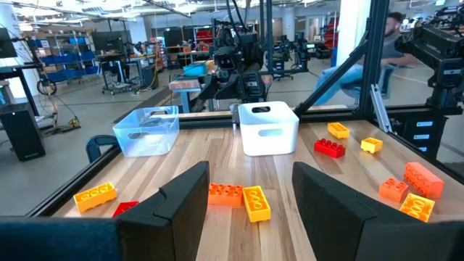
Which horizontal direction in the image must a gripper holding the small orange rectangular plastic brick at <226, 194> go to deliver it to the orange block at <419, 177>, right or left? Right.
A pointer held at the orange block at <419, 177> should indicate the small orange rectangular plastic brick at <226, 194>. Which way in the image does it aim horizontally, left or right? Left.
